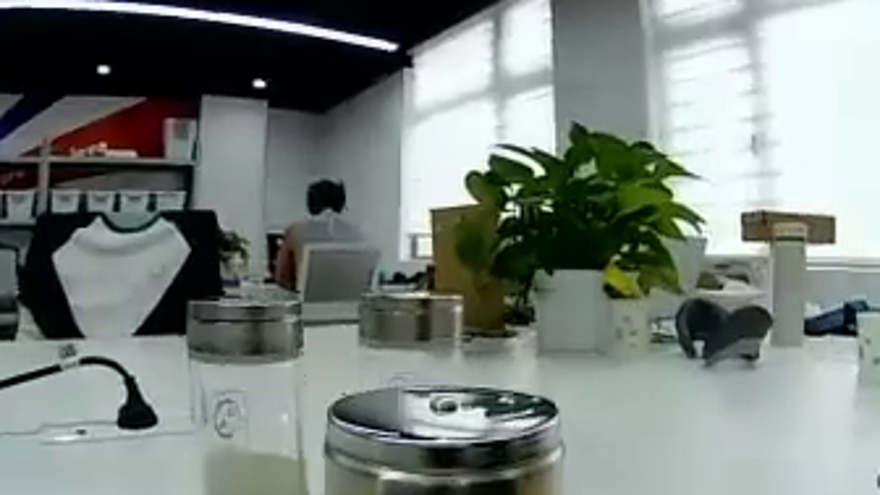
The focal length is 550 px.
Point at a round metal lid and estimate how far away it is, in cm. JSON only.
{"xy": [404, 428], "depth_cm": 8.8}
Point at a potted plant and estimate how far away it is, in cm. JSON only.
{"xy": [590, 213], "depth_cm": 80.4}
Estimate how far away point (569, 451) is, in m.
0.40
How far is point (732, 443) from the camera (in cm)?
38.7
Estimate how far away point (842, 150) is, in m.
1.73
